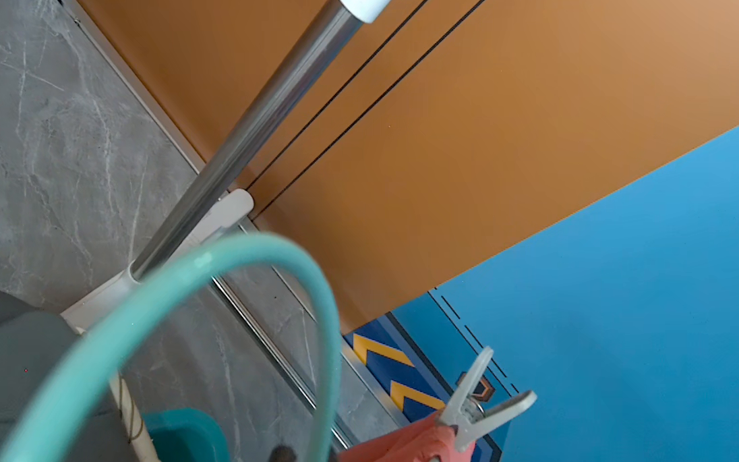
Estimate the distance from the camera to the spot at <499, 297>. (Unit: cm)
55.1 cm

How far does the camera sit from the spot at <352, 268> in cm?
61.0 cm

Tell me how far into the scene the spot at <492, 17> sits, measured from the camera. (Unit: cm)
42.0 cm

What depth would a depth sensor at the camera report for the spot at <613, 244> in cm?
48.2 cm

Where along the depth axis is the spot at <73, 82>, counting from the camera in cm?
49.6 cm

Do you think the spot at <23, 378> or the spot at <253, 332> is closer to the camera?
the spot at <23, 378>

In the actual world, the spot at <253, 332> is how far from the spot at <73, 82> in cm?
35.5 cm

